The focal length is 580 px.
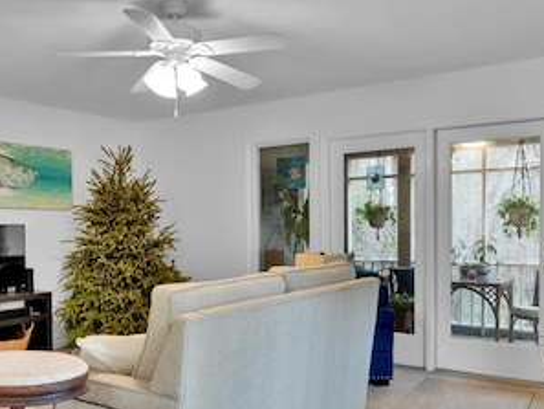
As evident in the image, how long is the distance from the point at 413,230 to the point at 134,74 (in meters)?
2.55

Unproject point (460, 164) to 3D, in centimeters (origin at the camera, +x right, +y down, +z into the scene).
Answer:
(147, -30, 470)

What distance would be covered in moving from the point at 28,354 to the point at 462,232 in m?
3.61

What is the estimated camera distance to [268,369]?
2316 millimetres

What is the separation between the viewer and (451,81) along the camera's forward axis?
4689 mm

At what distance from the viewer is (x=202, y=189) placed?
235 inches

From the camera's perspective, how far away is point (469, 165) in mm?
4663

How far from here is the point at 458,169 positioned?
4.71 m

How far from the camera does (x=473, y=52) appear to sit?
4162mm

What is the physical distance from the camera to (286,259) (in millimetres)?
5538

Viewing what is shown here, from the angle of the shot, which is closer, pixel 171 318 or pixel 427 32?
pixel 171 318

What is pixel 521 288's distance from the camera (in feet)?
14.6

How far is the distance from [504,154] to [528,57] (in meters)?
0.70

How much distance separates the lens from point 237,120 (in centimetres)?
575

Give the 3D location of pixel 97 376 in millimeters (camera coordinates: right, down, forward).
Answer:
(-649, 643, 2087)

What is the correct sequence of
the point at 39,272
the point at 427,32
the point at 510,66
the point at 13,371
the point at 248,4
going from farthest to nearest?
the point at 39,272
the point at 510,66
the point at 427,32
the point at 248,4
the point at 13,371

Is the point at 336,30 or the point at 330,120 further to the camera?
the point at 330,120

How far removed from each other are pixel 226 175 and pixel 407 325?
225 cm

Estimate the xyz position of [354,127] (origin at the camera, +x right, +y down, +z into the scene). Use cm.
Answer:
(70, -65, 510)

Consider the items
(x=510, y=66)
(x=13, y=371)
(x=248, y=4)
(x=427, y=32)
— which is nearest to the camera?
(x=13, y=371)

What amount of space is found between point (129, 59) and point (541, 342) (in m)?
3.59

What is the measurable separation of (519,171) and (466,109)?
61 cm

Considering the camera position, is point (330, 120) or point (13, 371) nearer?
point (13, 371)
